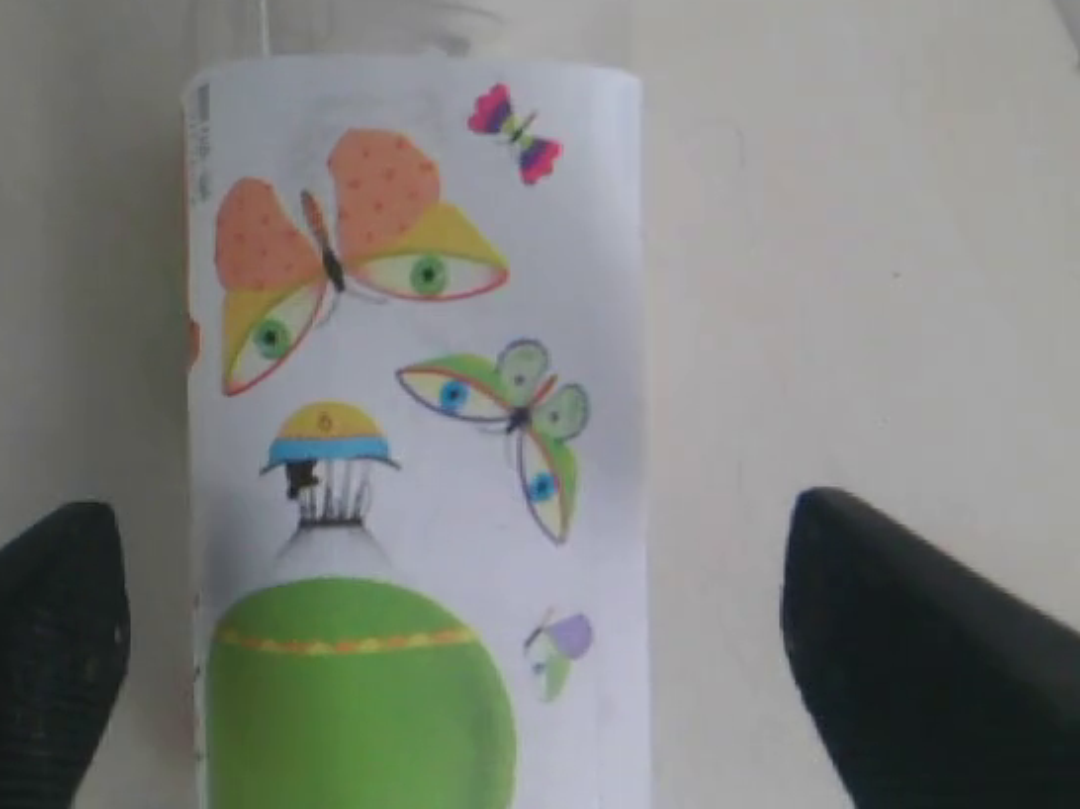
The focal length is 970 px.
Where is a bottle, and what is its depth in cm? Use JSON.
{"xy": [408, 315], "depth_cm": 11.4}
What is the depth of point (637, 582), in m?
0.129
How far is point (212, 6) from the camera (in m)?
0.170
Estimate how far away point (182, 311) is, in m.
0.169
